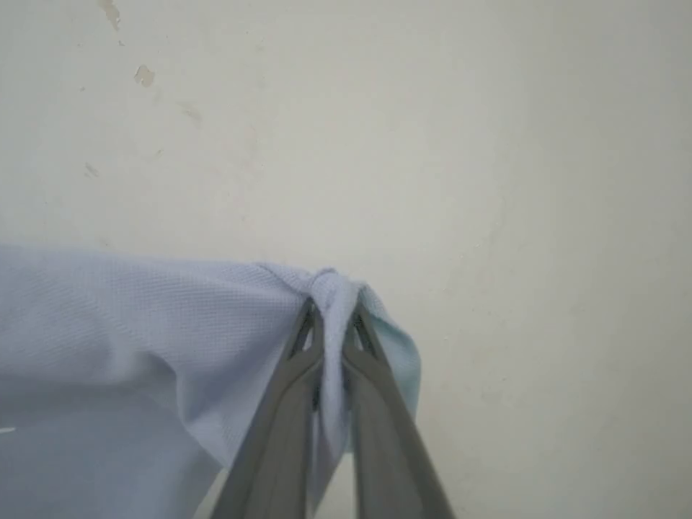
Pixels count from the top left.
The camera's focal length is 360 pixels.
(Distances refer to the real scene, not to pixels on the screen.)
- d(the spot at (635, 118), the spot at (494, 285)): 187 millimeters
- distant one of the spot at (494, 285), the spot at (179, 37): The spot at (494, 285)
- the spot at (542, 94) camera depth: 303 millimeters
